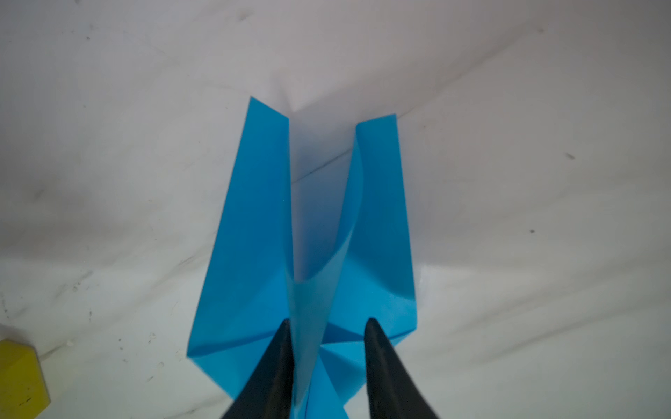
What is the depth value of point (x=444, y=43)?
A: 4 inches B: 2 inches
A: 4 inches
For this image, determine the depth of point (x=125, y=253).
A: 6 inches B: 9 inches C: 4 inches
A: 6 inches
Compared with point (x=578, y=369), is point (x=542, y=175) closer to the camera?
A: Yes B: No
A: Yes
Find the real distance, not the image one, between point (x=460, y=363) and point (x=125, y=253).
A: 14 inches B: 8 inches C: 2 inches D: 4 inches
B: 8 inches
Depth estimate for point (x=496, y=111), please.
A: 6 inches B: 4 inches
B: 4 inches
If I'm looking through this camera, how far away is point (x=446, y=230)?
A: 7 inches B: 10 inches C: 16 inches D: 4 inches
D: 4 inches
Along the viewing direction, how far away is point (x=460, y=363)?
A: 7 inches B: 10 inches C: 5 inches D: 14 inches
C: 5 inches
